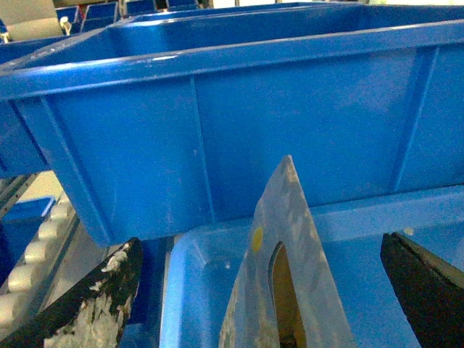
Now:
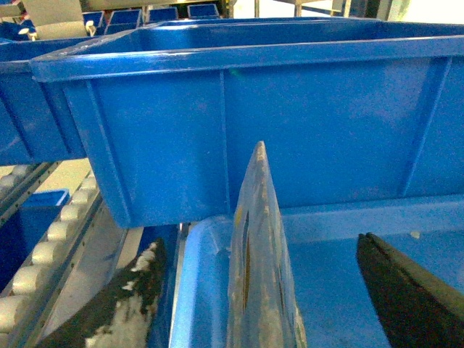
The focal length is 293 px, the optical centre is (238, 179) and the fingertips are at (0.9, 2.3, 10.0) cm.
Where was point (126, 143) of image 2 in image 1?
[96, 159]
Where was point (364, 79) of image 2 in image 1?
[350, 72]
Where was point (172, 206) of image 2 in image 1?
[154, 219]
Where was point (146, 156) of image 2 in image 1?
[119, 171]
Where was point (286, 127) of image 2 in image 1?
[269, 127]
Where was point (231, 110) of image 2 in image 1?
[208, 116]
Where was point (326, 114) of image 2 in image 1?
[312, 110]
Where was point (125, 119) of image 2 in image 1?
[92, 134]
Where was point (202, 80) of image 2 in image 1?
[172, 87]
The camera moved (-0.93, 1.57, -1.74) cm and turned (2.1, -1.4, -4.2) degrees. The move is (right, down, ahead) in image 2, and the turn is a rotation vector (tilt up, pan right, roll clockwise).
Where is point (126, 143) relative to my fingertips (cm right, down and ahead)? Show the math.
Match in image 1: (96, 159)
Lens distortion: small
With the camera's turn undone = (96, 159) rotated by (-2.1, 1.4, 4.2) degrees = (106, 160)
Parallax in x = 106 - 126 = -20 px
Pixels from centre = 106 - 238 = -132 px
Depth = (focal length * move right - pixels from centre * move ahead) / parallax = (293 * (-0.93) - (-132) * (-1.74)) / (-20) = (-272.49 - 229.68) / (-20) = -502.17 / (-20) = 25.1 cm
Right of the camera = (x - centre x) * depth / focal length = (126 - 238) * 25.1 / 293 = -9.6 cm
Down from the camera = (y - centre y) * depth / focal length = (143 - 179) * 25.1 / 293 = -3.1 cm
Offset = (right, down, depth) - fingertips = (-9.6, -3.1, 25.1) - (0.9, 2.3, 10.0) = (-10.5, -5.4, 15.1) cm
Between the fingers? no
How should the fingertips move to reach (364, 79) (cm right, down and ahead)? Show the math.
Match in image 1: (350, 72)
Lens distortion: small
With the camera's turn undone = (350, 72) rotated by (-2.1, 1.4, 4.2) degrees = (364, 92)
Parallax in y = 92 - 79 = 13 px
Pixels from centre = 92 - 179 = -87 px
Depth = (focal length * move down - pixels from centre * move ahead) / parallax = (293 * 1.57 - (-87) * (-1.74)) / 13 = (460.01 - 151.38) / 13 = 308.63 / 13 = 23.7 cm
Right of the camera = (x - centre x) * depth / focal length = (364 - 238) * 23.7 / 293 = 10.2 cm
Down from the camera = (y - centre y) * depth / focal length = (79 - 179) * 23.7 / 293 = -8.1 cm
Offset = (right, down, depth) - fingertips = (10.2, -8.1, 23.7) - (0.9, 2.3, 10.0) = (9.3, -10.4, 13.7) cm
Between the fingers? no
